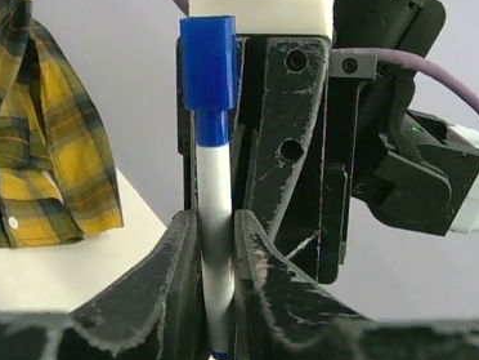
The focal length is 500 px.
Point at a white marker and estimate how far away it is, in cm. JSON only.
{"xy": [207, 38], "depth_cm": 12.6}
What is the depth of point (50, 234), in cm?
50.6
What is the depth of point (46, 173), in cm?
57.6
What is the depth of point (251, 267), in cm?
9.9
